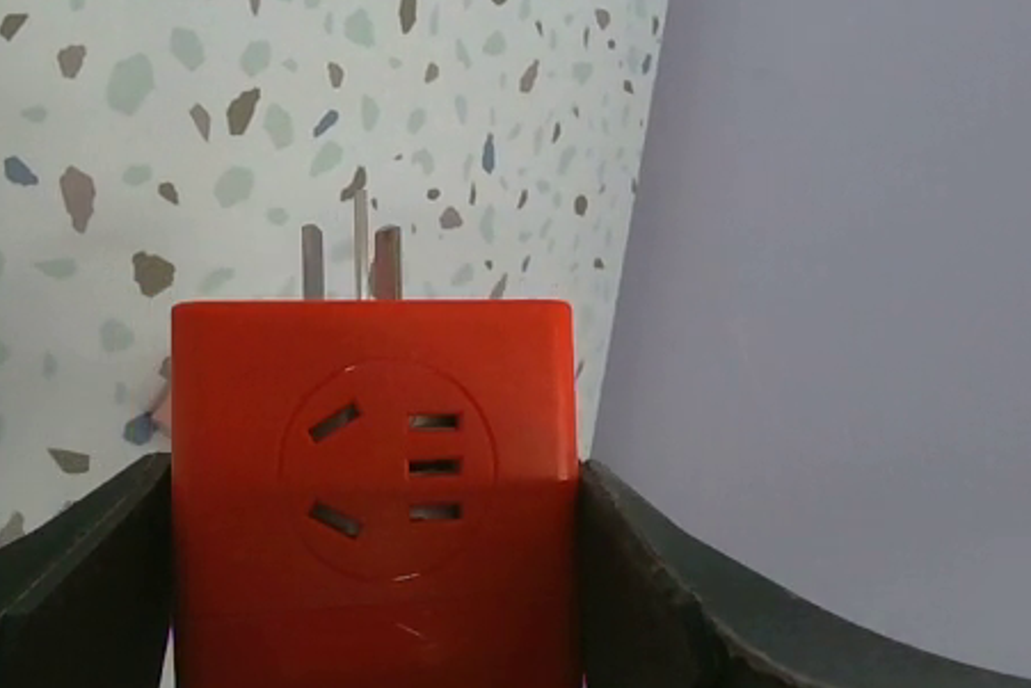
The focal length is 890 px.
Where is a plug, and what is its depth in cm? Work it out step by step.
Location: (376, 444)
Edges: (175, 465), (577, 456)
Apparent span = √((577 - 175)² + (465 - 456)²) = 402 px
True span ≈ 5.7 cm
Distance = focal length × true span / apparent span = 890 × 5.7 / 402 = 12.6 cm
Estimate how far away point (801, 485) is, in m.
0.64
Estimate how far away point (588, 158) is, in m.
0.57
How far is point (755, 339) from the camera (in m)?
0.64
